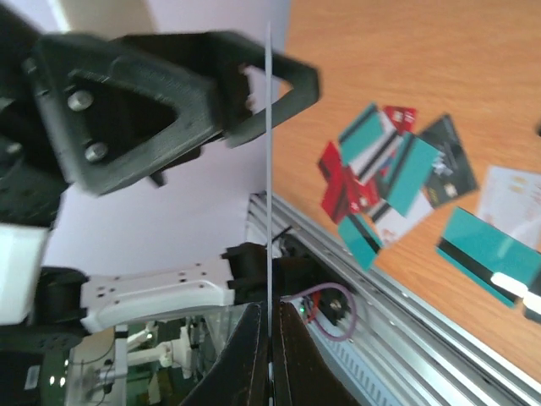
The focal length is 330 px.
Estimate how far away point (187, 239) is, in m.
0.801
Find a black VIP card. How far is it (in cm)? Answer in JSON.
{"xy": [451, 179], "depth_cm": 32.8}
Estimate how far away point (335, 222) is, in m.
0.505
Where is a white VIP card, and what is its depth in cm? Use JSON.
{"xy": [510, 203], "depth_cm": 27.8}
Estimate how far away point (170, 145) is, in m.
0.124
